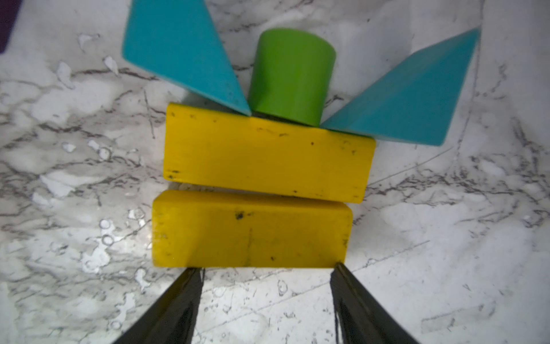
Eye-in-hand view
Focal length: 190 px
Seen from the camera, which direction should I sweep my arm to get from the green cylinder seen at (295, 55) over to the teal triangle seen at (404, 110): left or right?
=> Right
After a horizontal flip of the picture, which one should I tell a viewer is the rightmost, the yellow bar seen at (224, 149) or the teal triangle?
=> The yellow bar
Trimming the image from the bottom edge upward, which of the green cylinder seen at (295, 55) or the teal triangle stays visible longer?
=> The green cylinder
